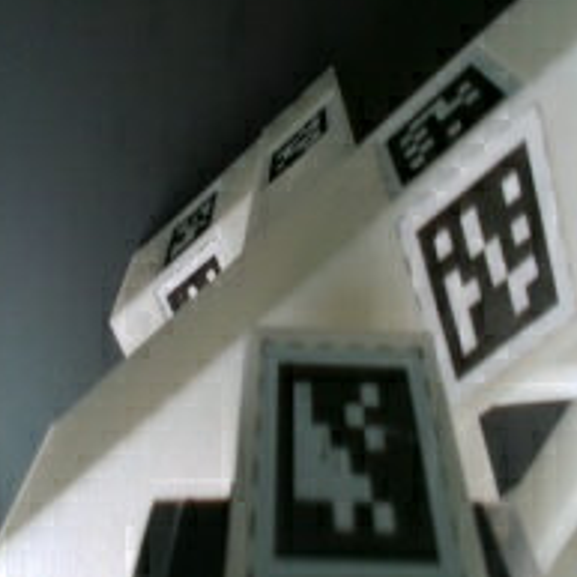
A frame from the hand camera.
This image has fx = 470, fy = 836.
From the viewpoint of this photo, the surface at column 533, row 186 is 83 mm away.
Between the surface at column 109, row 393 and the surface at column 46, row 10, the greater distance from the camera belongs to the surface at column 46, row 10.
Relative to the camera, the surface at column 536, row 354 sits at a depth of 90 mm.
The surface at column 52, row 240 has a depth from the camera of 195 mm.
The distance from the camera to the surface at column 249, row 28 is 175 mm.
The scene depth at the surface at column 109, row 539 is 100 mm.
